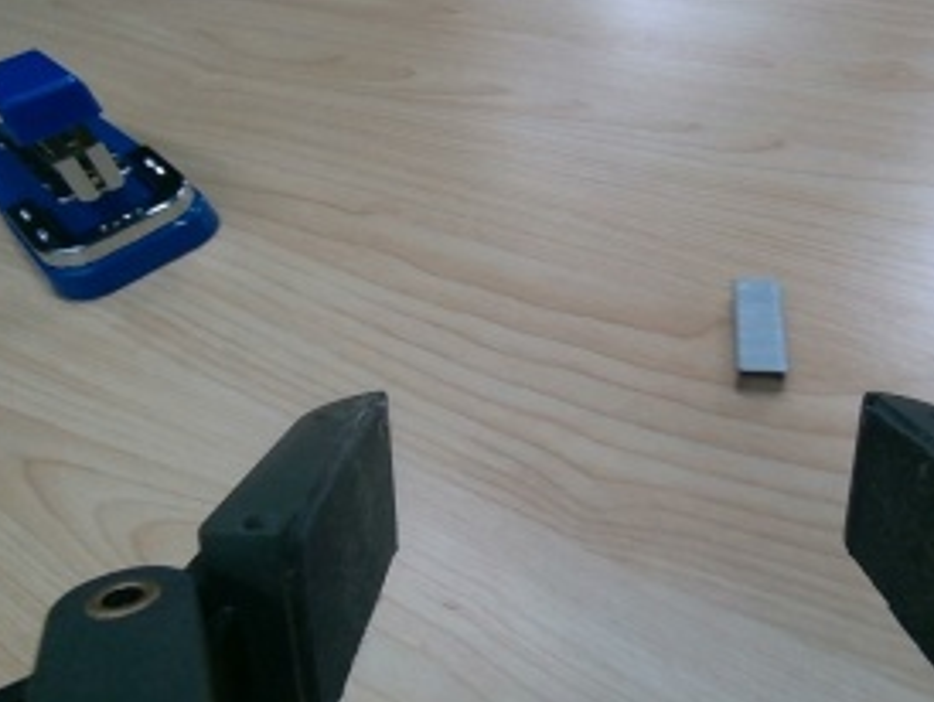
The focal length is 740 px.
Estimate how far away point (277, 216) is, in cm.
26.6
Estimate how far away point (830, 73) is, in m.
0.303
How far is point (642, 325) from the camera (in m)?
0.216
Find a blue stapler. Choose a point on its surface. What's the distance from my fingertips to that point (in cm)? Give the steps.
Where the fingertips would meet: at (623, 448), depth: about 11.2 cm
Blue stapler: at (107, 212), depth: about 24.5 cm
Ahead = object depth - fingertip depth = 24.5 - 11.2 = 13.3 cm
Right of the fingertips: about -16.1 cm
Down from the fingertips: about -7.0 cm
Straight-line distance = sqrt(ahead^2 + right^2 + down^2) = sqrt(13.3^2 + (-16.1)^2 + (-7.0)^2) = 22.0 cm
